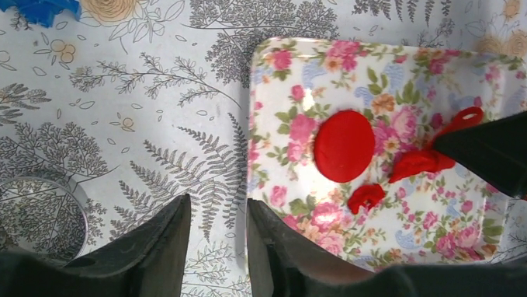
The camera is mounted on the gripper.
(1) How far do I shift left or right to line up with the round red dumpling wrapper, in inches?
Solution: right: 4.5
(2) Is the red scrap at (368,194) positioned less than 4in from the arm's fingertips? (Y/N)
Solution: N
